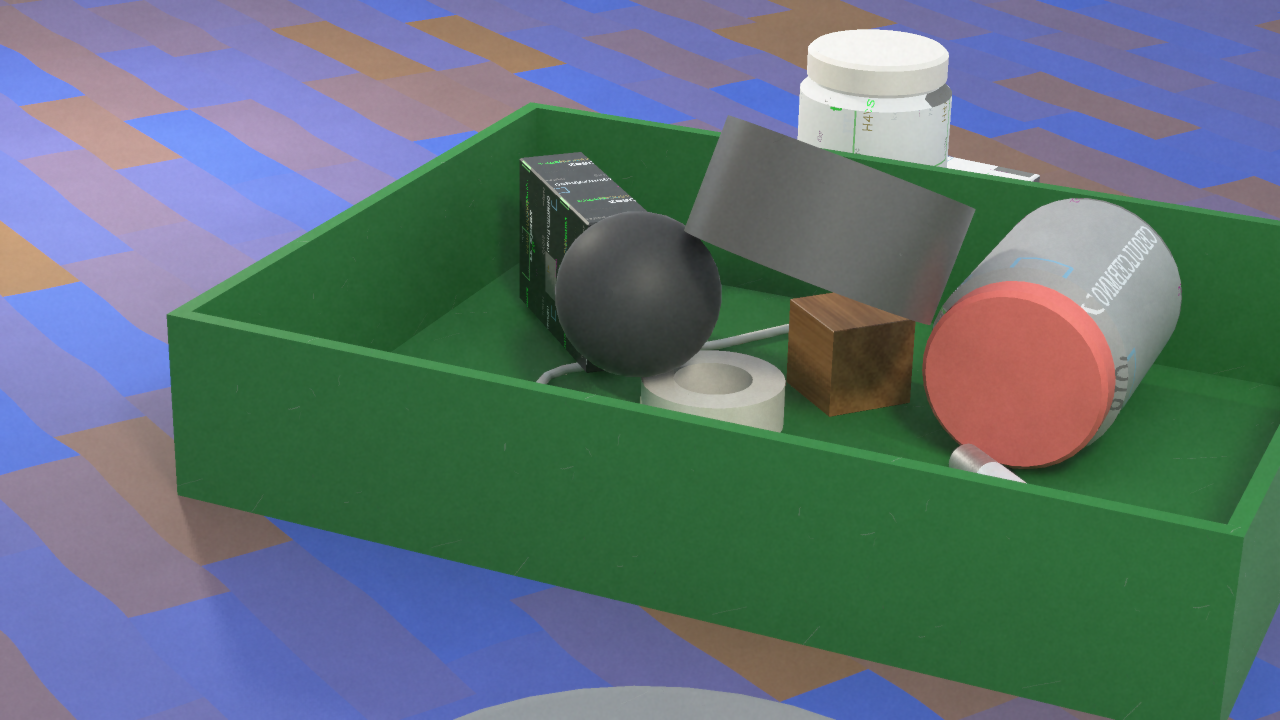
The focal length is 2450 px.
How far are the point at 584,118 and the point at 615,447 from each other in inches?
13.04

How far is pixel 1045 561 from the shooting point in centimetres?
79.3

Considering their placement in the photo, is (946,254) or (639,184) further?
(639,184)

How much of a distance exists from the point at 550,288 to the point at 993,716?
0.341 m

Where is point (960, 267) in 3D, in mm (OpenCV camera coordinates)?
(143, -41, 1092)

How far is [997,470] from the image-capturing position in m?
0.935

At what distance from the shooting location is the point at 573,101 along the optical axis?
141.6 cm

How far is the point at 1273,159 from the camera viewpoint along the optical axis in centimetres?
134.4

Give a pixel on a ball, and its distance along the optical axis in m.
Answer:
[638, 294], 0.948 m

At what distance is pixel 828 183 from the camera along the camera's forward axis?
2.966 feet

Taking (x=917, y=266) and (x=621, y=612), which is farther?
(x=917, y=266)

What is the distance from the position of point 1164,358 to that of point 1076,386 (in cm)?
14.5

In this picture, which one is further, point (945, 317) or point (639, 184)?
point (639, 184)

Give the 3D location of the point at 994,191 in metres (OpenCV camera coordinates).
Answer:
(0.155, -0.074, 1.072)

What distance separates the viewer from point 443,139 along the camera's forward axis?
1.347 meters

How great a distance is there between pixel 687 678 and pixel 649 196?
0.373 m

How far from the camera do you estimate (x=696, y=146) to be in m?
1.126

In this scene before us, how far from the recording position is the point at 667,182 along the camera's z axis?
1.139 meters
